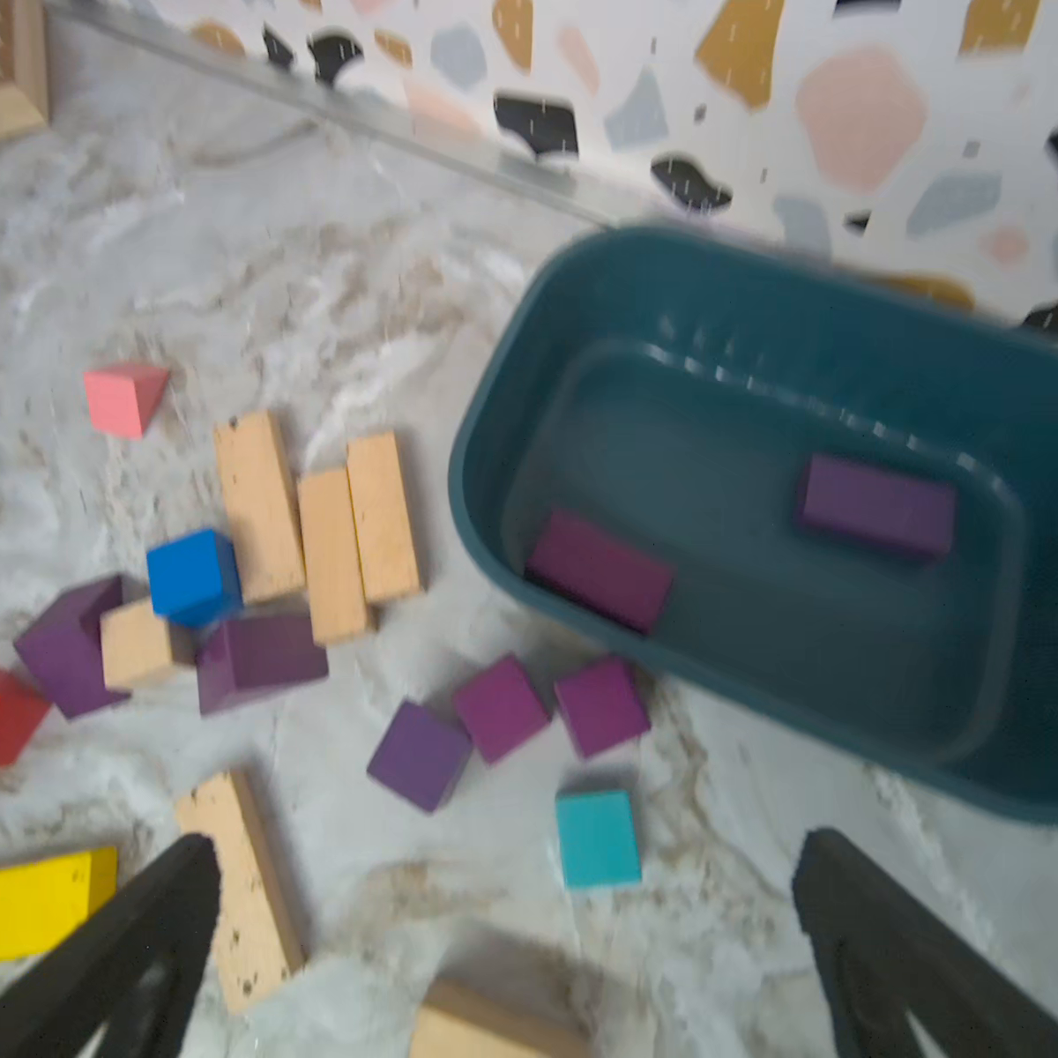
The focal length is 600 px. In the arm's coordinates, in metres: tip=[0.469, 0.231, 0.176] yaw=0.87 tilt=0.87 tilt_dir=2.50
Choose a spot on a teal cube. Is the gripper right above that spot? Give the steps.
Teal cube: at (596, 817)
Going straight down, the gripper lands at: (541, 824)
Gap right in the picture ≈ 0.020 m
Gap up in the picture ≈ 0.003 m
Picture right, in the arm's axes = (cos(yaw), sin(yaw)) = (cos(0.87), sin(0.87)) = (0.645, 0.764)
Picture up, in the arm's axes = (-sin(yaw), cos(yaw)) = (-0.764, 0.645)
Move = gap right * picture right + gap up * picture up = 0.020 * (0.645, 0.764) + 0.003 * (-0.764, 0.645) = (0.011, 0.017) m
Goal = tip + move = (0.469, 0.231) + (0.011, 0.017) = (0.480, 0.248) m
Distance to move = sqrt(0.011^2 + 0.017^2) = 0.02025 m
Lined up (within 0.02 m)? 0.02025 >= 0.02, so no
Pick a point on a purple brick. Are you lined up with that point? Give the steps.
Purple brick: at (496, 703)
Going straight down, the gripper lands at: (541, 824)
Gap right in the picture ≈ -0.017 m
Gap up in the picture ≈ 0.040 m
Picture right, in the arm's axes = (cos(yaw), sin(yaw)) = (cos(0.87), sin(0.87)) = (0.645, 0.764)
Picture up, in the arm's axes = (-sin(yaw), cos(yaw)) = (-0.764, 0.645)
Move = gap right * picture right + gap up * picture up = -0.017 * (0.645, 0.764) + 0.040 * (-0.764, 0.645) = (-0.042, 0.013) m
Goal = tip + move = (0.469, 0.231) + (-0.042, 0.013) = (0.427, 0.244) m
Distance to move = sqrt((-0.042)^2 + 0.013^2) = 0.044 m
Lined up (within 0.02 m)? 0.044 >= 0.02, so no
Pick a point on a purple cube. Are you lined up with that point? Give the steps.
Purple cube: at (584, 563)
Going straight down, the gripper lands at: (541, 824)
Gap right in the picture ≈ 0.019 m
Gap up in the picture ≈ 0.095 m
Picture right, in the arm's axes = (cos(yaw), sin(yaw)) = (cos(0.87), sin(0.87)) = (0.645, 0.764)
Picture up, in the arm's axes = (-sin(yaw), cos(yaw)) = (-0.764, 0.645)
Move = gap right * picture right + gap up * picture up = 0.019 * (0.645, 0.764) + 0.095 * (-0.764, 0.645) = (-0.060, 0.076) m
Goal = tip + move = (0.469, 0.231) + (-0.060, 0.076) = (0.409, 0.307) m
Distance to move = sqrt((-0.060)^2 + 0.076^2) = 0.097 m
Lined up (within 0.02 m)? 0.097 >= 0.02, so no
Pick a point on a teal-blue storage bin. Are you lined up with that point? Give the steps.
Teal-blue storage bin: at (696, 361)
Going straight down, the gripper lands at: (541, 824)
Gap right in the picture ≈ 0.079 m
Gap up in the picture ≈ 0.193 m
Picture right, in the arm's axes = (cos(yaw), sin(yaw)) = (cos(0.87), sin(0.87)) = (0.645, 0.764)
Picture up, in the arm's axes = (-sin(yaw), cos(yaw)) = (-0.764, 0.645)
Move = gap right * picture right + gap up * picture up = 0.079 * (0.645, 0.764) + 0.193 * (-0.764, 0.645) = (-0.096, 0.185) m
Goal = tip + move = (0.469, 0.231) + (-0.096, 0.185) = (0.373, 0.416) m
Distance to move = sqrt((-0.096)^2 + 0.185^2) = 0.208 m
Lined up (within 0.02 m)? 0.208 >= 0.02, so no
